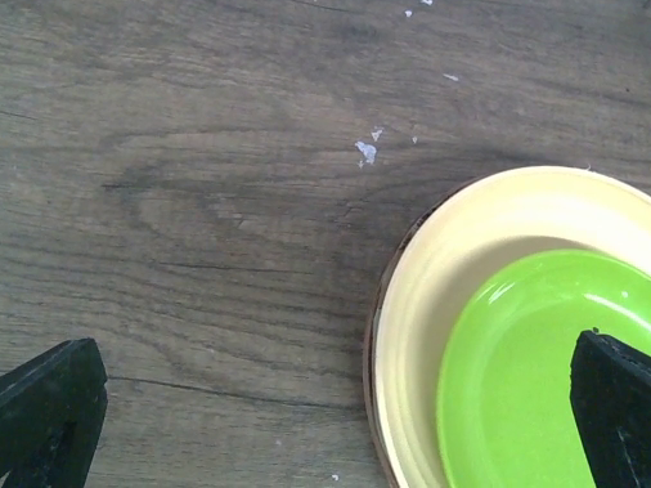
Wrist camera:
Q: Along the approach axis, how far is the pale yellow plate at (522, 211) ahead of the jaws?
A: 6.1 in
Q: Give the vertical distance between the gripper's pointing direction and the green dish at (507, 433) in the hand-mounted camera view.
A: down: 4.8 in
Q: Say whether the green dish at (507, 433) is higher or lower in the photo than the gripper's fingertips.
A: lower
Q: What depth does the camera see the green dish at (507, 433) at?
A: 8.8 in
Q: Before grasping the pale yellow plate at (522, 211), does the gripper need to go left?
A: no
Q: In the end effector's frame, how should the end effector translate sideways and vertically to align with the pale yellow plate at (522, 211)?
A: right: 3.8 in / down: 1.9 in
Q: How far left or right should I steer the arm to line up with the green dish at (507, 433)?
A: right: 3.0 in
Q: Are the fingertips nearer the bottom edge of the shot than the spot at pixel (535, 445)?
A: no
